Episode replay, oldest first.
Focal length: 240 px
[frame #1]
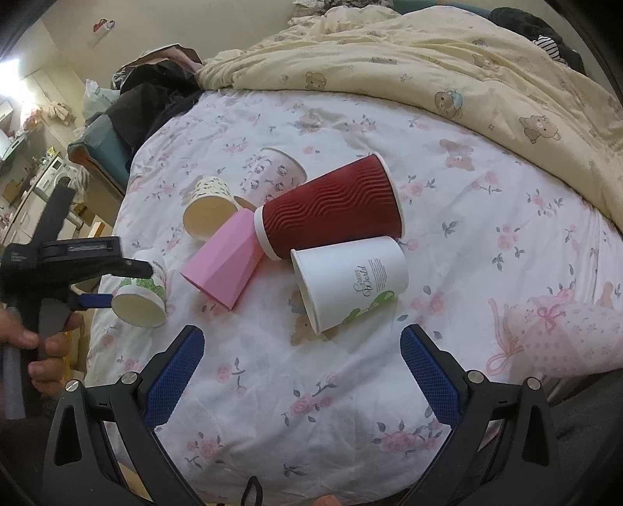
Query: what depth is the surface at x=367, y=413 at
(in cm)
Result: roughly 15.0 cm
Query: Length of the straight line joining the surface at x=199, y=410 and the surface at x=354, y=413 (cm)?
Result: roughly 14.9 cm
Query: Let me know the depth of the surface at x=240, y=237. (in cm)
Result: roughly 23.1 cm
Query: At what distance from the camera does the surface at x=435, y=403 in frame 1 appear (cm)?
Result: roughly 6.8 cm
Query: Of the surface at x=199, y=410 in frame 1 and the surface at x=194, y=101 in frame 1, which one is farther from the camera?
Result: the surface at x=194, y=101 in frame 1
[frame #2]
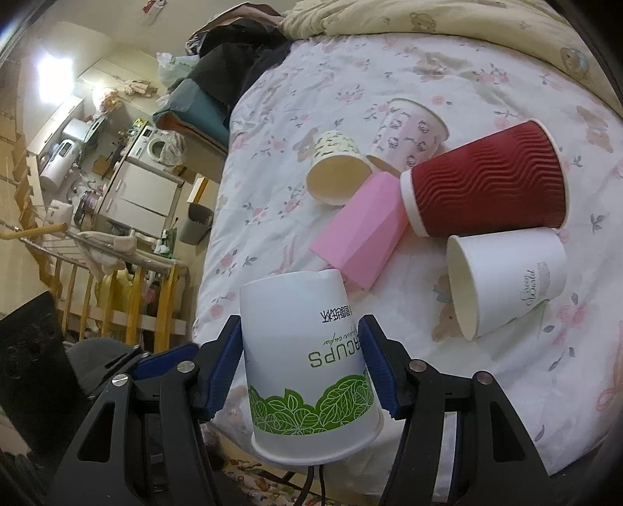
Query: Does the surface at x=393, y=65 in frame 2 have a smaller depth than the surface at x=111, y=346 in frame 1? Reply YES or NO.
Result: NO
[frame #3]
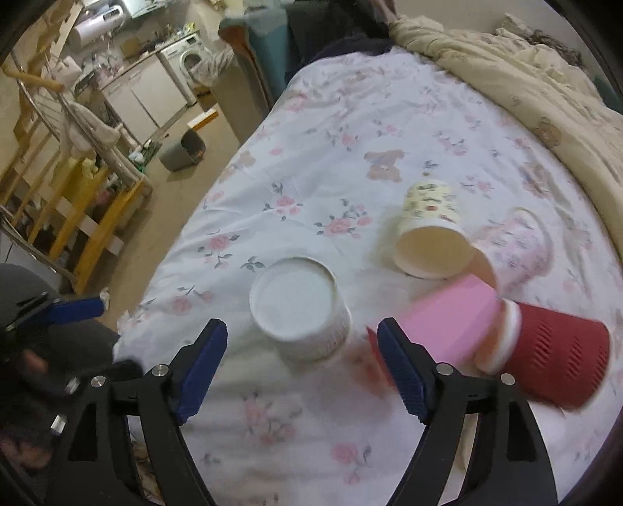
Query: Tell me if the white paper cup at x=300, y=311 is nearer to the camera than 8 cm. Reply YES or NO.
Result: NO
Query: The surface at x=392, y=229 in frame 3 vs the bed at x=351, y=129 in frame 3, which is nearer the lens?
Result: the surface at x=392, y=229 in frame 3
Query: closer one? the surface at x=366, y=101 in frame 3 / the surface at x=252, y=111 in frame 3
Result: the surface at x=366, y=101 in frame 3
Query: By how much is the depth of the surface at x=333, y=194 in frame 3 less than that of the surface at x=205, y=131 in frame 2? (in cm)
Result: 25.4 cm
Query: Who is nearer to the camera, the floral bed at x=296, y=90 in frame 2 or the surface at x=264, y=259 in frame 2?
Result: the surface at x=264, y=259 in frame 2
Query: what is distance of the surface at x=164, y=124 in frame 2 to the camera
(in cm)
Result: roughly 46.9 cm
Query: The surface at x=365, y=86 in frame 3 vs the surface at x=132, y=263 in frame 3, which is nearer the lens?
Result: the surface at x=365, y=86 in frame 3
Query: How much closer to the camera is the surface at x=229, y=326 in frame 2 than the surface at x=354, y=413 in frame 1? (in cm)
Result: 4.9 cm
